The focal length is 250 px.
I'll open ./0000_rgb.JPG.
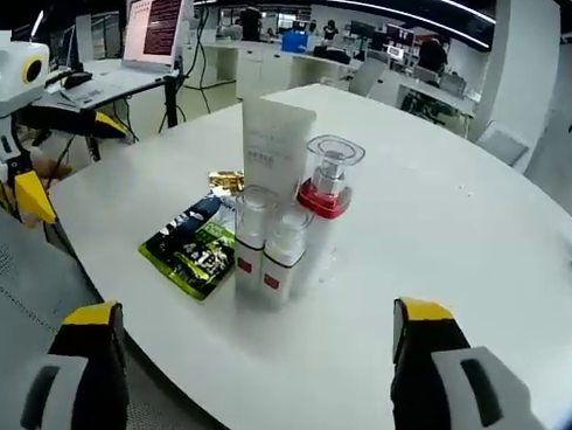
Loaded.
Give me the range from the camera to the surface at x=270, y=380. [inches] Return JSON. {"estimate_in": 7.3}
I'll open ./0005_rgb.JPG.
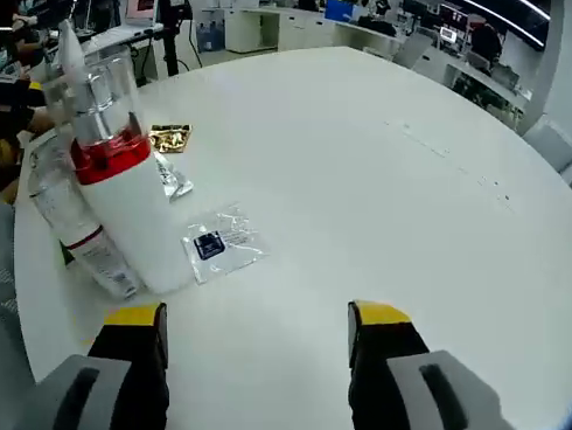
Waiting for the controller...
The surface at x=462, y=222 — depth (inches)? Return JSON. {"estimate_in": 9.8}
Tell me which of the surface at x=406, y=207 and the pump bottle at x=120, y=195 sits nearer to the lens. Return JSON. {"estimate": "pump bottle at x=120, y=195"}
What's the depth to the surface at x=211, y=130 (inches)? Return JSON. {"estimate_in": 12.6}
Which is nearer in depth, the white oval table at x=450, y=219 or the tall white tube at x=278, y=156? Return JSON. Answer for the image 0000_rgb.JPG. {"estimate": "tall white tube"}
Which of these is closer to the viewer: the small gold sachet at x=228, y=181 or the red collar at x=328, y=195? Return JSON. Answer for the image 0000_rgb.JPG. {"estimate": "red collar"}
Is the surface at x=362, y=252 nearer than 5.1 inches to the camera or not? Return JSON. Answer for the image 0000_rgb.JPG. {"estimate": false}
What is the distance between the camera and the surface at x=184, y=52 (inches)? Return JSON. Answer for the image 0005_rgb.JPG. {"estimate_in": 64.5}
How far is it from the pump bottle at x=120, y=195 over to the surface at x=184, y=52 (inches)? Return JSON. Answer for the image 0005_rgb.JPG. {"estimate_in": 86.9}
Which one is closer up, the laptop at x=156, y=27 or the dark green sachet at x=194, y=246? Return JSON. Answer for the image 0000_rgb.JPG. {"estimate": "dark green sachet"}
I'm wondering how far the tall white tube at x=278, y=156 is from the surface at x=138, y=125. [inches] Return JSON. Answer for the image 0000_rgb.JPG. {"estimate_in": 81.9}
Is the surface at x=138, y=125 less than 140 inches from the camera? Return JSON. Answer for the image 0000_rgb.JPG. {"estimate": true}
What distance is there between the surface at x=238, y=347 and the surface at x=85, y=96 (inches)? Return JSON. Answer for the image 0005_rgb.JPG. {"estimate_in": 6.7}
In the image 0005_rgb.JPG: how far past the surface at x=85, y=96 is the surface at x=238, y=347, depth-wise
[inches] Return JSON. {"estimate_in": 3.4}
